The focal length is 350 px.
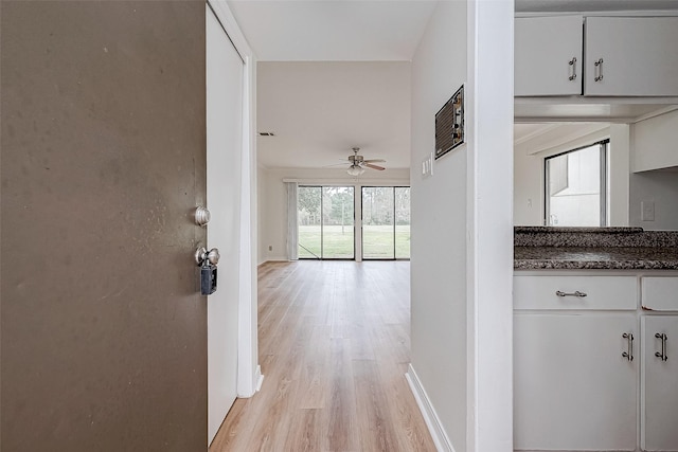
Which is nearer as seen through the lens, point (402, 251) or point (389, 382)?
point (389, 382)

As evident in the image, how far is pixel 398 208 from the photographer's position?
28.9 feet

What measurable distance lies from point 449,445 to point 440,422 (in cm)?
13

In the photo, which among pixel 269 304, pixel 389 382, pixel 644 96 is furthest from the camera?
pixel 269 304

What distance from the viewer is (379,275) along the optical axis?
6.47 meters

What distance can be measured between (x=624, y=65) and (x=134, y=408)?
2418 millimetres

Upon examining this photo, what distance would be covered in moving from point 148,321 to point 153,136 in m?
0.42

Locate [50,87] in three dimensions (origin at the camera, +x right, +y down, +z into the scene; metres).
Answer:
(-0.44, -0.21, 0.53)

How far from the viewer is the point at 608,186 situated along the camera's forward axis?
2.13 m

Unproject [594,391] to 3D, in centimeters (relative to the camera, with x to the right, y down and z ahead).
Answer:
(103, 67, 140)

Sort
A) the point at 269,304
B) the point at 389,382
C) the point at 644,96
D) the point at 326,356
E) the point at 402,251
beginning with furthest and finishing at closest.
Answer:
the point at 402,251, the point at 269,304, the point at 326,356, the point at 389,382, the point at 644,96

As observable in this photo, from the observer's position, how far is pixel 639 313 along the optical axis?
1408 millimetres

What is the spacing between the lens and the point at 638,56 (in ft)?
5.67

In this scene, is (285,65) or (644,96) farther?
(285,65)

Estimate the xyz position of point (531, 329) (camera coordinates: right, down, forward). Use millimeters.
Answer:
(778, 420, 1408)

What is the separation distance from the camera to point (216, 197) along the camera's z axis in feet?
5.33

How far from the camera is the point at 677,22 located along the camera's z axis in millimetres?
1719

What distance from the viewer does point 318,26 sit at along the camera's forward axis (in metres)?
1.91

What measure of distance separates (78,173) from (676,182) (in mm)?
2802

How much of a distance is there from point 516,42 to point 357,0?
0.82 meters

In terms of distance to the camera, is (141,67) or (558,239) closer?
(141,67)

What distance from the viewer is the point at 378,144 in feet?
19.7

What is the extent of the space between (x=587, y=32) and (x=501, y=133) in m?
1.08
